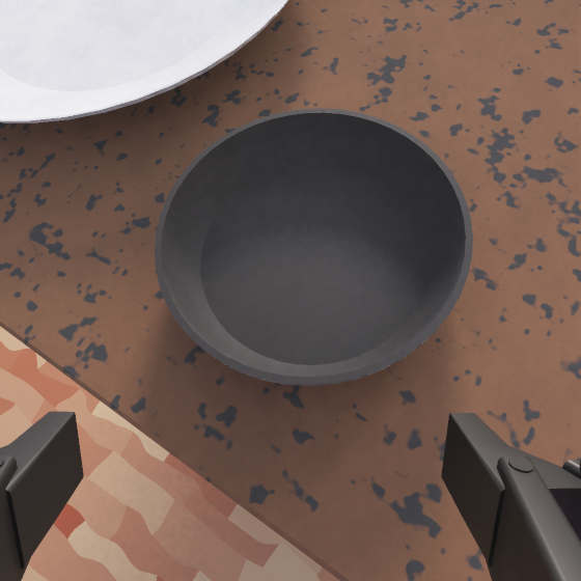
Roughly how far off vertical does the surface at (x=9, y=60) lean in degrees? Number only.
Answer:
90
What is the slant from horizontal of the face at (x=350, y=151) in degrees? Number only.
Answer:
57
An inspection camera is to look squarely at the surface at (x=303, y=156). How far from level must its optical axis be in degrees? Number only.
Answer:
37
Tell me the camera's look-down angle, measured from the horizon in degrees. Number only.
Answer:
66
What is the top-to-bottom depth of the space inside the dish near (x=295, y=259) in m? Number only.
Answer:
0.023
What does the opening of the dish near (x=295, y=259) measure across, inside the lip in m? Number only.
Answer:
0.120
